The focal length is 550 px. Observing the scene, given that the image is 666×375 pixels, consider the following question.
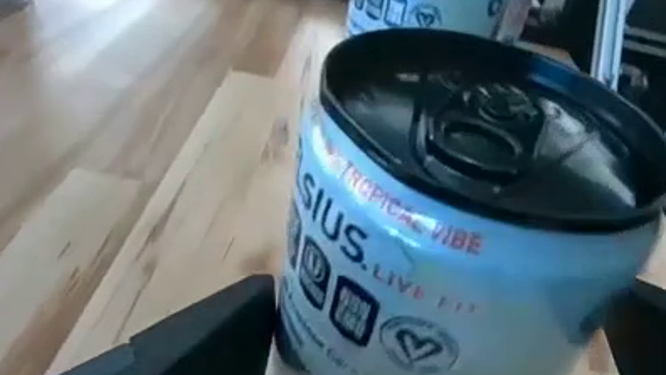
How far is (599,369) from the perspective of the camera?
236 millimetres

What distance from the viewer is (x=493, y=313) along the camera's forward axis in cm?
6.9

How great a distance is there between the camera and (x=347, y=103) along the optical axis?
0.078 m

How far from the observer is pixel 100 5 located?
460 mm

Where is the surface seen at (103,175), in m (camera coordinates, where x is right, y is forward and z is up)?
(-0.116, 0.295, 0.006)

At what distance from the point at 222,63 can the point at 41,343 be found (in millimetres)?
253

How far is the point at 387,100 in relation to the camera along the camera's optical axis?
8.3 cm

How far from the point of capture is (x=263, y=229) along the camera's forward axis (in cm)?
28.0

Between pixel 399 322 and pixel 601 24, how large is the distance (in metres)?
0.531

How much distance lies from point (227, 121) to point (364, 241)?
0.294 meters

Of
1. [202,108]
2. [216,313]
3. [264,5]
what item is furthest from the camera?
[264,5]

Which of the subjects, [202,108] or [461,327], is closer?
[461,327]

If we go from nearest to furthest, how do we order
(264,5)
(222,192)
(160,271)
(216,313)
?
(216,313), (160,271), (222,192), (264,5)

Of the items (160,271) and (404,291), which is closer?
(404,291)

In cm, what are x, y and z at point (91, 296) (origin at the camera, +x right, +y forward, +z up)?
(-9.7, 23.3, -4.5)

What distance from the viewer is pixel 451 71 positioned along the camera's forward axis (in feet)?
0.306

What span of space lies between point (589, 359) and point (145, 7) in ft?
1.390

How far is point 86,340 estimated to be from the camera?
21.7 centimetres

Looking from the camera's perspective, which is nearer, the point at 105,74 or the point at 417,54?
the point at 417,54

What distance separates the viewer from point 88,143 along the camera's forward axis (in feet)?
1.031

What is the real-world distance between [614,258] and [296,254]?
0.046 meters

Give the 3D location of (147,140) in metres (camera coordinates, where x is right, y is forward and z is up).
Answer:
(-0.104, 0.326, 0.026)
